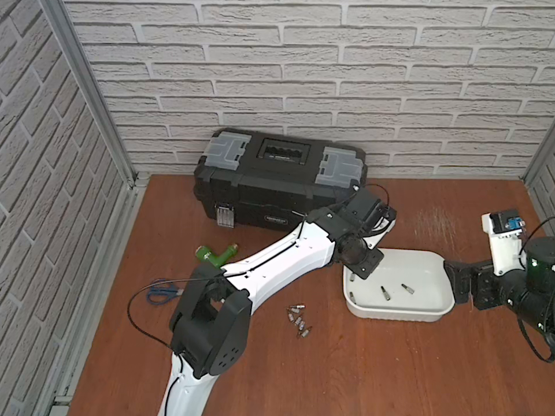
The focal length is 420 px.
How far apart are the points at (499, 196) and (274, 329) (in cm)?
74.5
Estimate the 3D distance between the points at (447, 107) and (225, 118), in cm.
58.4
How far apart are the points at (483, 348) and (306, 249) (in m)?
0.542
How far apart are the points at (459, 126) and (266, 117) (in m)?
0.519
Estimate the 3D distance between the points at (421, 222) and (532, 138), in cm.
38.9
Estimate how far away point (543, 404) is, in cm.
84.0
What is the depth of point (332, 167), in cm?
100.2
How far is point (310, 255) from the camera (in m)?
0.610
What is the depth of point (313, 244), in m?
0.622
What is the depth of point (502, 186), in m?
1.216
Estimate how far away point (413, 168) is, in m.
1.248
